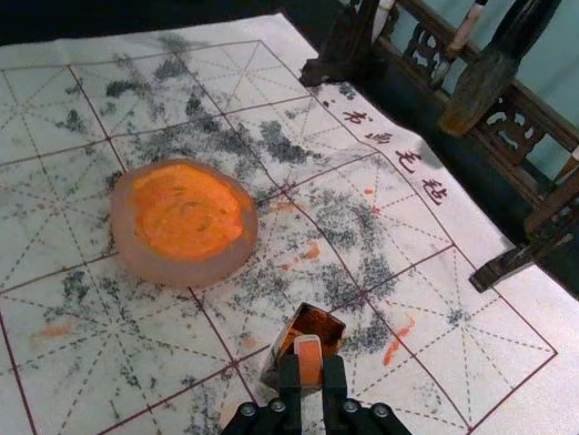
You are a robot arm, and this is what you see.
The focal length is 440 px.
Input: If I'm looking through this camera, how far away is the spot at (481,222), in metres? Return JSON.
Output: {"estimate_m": 0.358}
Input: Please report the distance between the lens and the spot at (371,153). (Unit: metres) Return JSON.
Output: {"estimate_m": 0.374}
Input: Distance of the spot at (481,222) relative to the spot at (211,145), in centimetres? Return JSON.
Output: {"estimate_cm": 23.0}
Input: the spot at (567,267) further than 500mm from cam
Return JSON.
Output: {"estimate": false}
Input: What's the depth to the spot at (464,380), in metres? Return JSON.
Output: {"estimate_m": 0.265}
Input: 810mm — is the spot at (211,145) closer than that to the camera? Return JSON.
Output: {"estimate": true}
